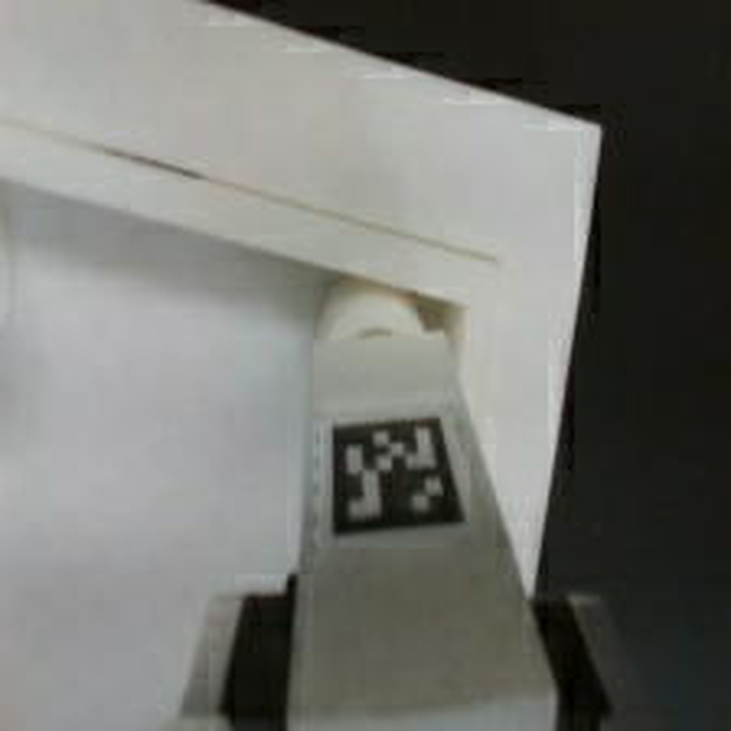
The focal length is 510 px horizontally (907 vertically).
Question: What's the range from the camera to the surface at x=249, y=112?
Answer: Approx. 11.3 cm

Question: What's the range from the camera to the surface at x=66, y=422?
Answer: Approx. 14.9 cm

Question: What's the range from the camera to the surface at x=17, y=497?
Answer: Approx. 15.2 cm

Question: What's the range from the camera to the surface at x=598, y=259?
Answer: Approx. 15.3 cm

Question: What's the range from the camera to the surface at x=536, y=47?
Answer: Approx. 14.2 cm

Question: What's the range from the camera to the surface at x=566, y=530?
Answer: Approx. 16.7 cm

